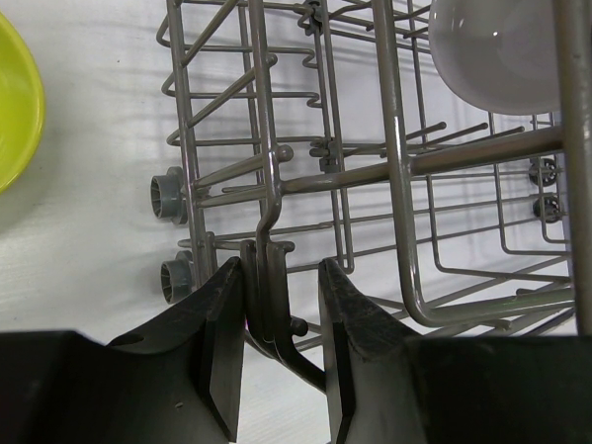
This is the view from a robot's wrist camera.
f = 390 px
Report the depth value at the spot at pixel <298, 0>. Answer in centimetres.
The camera is 29.2 cm from the spot at pixel <298, 0>.

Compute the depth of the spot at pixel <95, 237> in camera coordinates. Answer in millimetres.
That's 228 mm.

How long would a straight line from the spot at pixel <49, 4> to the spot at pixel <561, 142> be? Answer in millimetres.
267 mm

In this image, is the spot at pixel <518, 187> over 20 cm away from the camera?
Yes

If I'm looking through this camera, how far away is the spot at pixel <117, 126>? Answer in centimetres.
Maybe 23.8 cm.

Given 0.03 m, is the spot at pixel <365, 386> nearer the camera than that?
No

